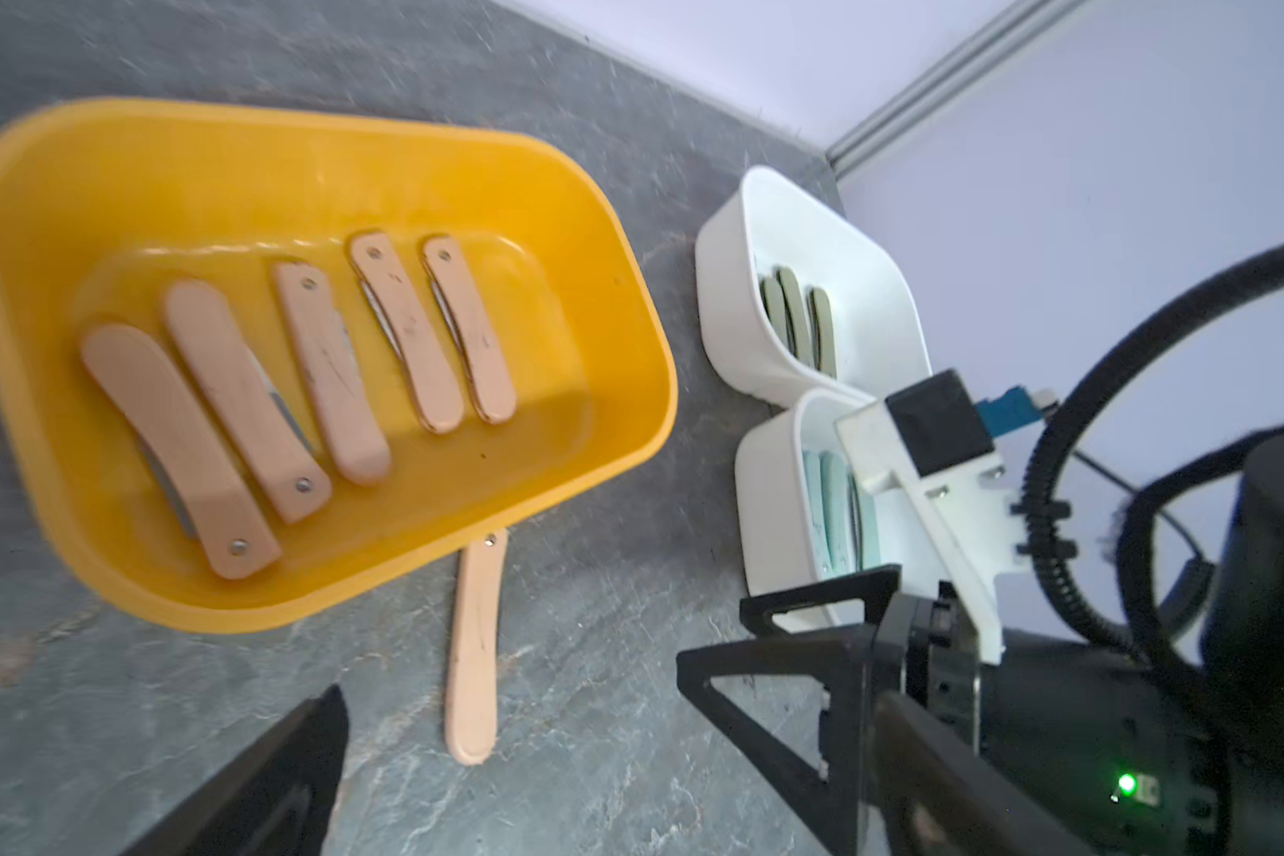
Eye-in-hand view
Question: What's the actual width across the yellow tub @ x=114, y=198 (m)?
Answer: ~0.166 metres

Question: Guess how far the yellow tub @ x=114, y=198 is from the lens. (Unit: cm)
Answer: ~19.0 centimetres

